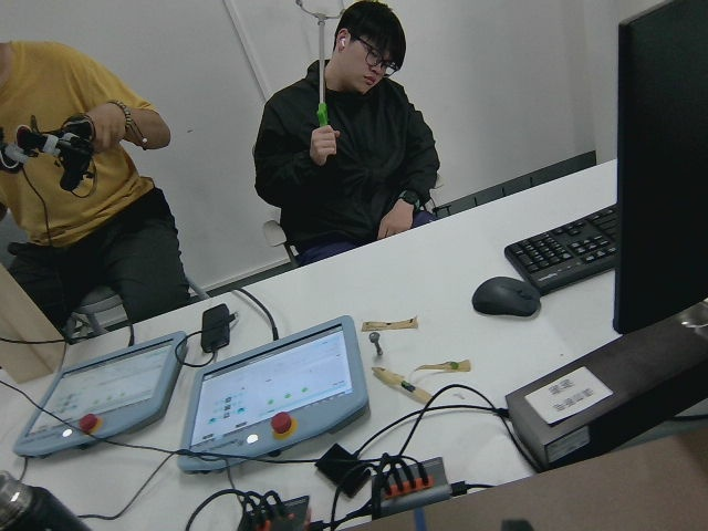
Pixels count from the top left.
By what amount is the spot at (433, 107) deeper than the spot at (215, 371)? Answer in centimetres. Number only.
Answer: 140.2
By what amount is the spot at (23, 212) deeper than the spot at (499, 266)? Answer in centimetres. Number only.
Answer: 33.1
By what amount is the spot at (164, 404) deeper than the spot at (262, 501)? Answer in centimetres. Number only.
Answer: 20.8
